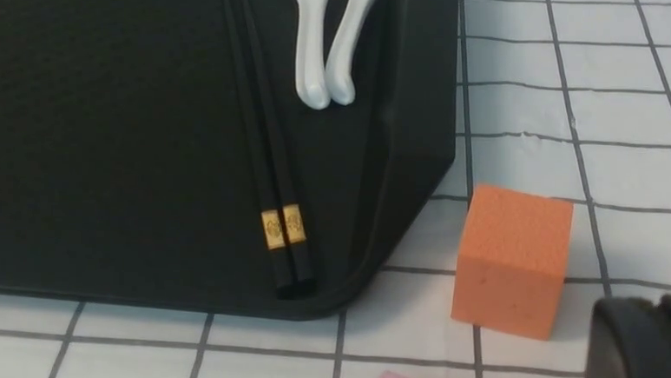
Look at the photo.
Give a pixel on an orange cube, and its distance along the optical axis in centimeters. (512, 261), 26.5 centimetres
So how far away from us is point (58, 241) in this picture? approx. 30.9 centimetres
